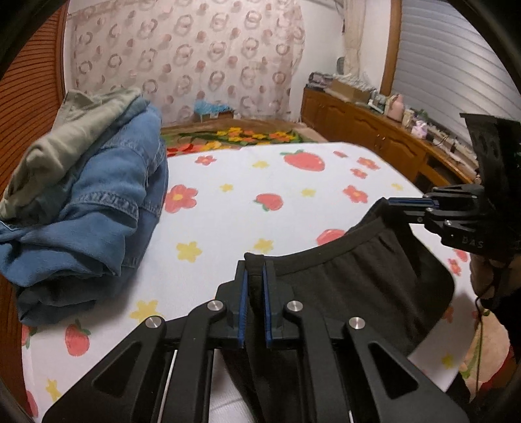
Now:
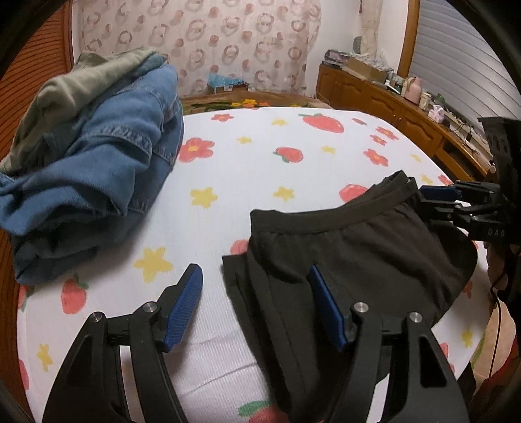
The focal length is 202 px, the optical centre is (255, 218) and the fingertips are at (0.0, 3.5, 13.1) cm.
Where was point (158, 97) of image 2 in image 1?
[141, 153]
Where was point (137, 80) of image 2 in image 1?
[121, 130]
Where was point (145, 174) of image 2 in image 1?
[134, 233]
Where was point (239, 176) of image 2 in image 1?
[221, 228]
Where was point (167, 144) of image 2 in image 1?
[153, 197]
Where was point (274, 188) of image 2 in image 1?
[255, 241]
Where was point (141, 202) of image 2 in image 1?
[132, 258]
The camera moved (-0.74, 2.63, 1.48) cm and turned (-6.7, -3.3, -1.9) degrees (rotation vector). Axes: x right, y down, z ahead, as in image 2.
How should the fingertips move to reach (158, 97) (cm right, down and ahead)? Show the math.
Match in image 1: (141, 153)
Lens distortion: too large to triangulate
Estimated depth ≈ 13.8 cm
Right of the camera ≈ -8.5 cm
Down from the camera ≈ -10.6 cm
From the fingertips = (right, down, depth) - fingertips = (-8.5, -10.6, 13.8) - (0.0, 3.5, 13.1) = (-8.5, -14.1, 0.7) cm
Between the fingers? no
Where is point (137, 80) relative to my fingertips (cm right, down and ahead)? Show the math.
Match in image 1: (121, 130)
Lens distortion: too large to triangulate
Estimated depth ≈ 14.3 cm
Right of the camera ≈ -12.1 cm
Down from the camera ≈ -14.2 cm
From the fingertips = (right, down, depth) - fingertips = (-12.1, -14.2, 14.3) - (0.0, 3.5, 13.1) = (-12.1, -17.7, 1.2) cm
Between the fingers? no
